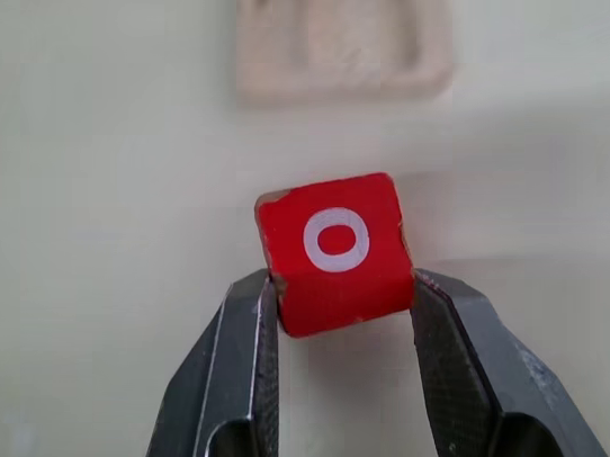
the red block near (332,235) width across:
3.0 cm.
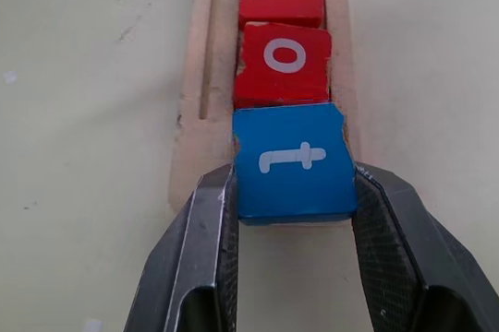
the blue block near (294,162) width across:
3.0 cm.
